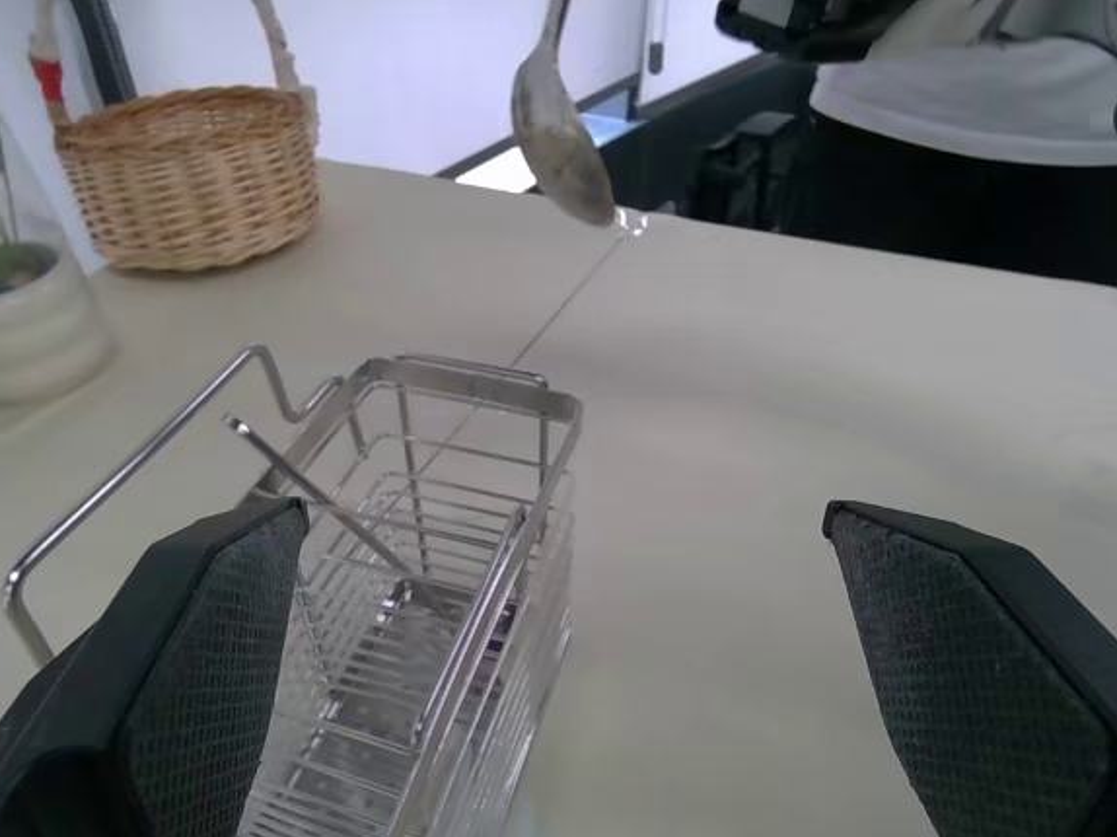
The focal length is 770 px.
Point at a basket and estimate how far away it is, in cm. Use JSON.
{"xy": [197, 178], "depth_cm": 57.3}
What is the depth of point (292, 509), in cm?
10.0
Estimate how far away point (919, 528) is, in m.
0.085
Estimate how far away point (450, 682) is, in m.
0.174
